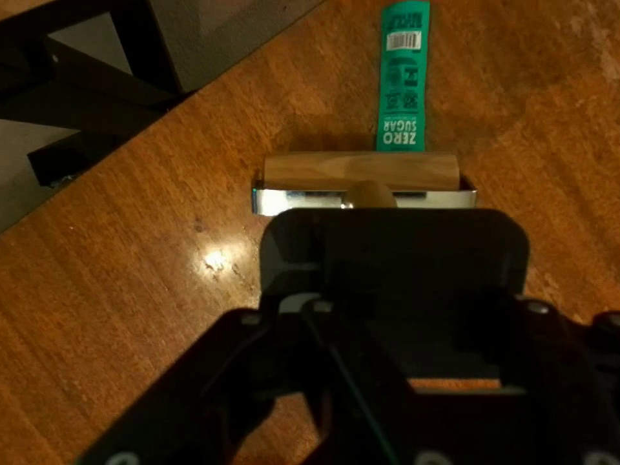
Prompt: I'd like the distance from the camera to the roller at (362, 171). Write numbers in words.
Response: Twenty-five centimetres.

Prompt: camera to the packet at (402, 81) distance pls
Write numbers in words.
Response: Thirty-two centimetres.

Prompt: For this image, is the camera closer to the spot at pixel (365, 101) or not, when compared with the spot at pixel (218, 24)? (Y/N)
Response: Y.

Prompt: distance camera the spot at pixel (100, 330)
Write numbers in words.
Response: Thirty-six centimetres.

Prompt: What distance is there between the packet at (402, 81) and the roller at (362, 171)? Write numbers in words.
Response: Ten centimetres.

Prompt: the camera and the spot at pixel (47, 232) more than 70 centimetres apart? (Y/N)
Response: N.

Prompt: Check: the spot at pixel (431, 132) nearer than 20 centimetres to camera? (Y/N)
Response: N.

